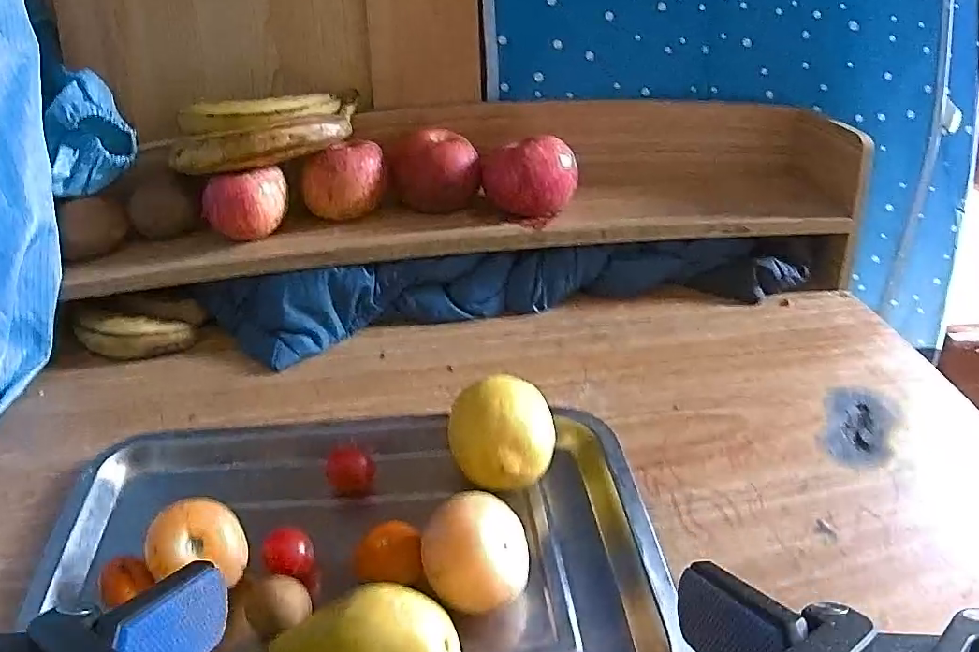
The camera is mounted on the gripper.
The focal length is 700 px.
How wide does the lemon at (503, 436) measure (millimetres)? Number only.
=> 52
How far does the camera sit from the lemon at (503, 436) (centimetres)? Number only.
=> 33.4
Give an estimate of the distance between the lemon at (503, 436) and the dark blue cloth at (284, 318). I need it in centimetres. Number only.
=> 21.3
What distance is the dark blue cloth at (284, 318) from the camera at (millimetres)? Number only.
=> 476
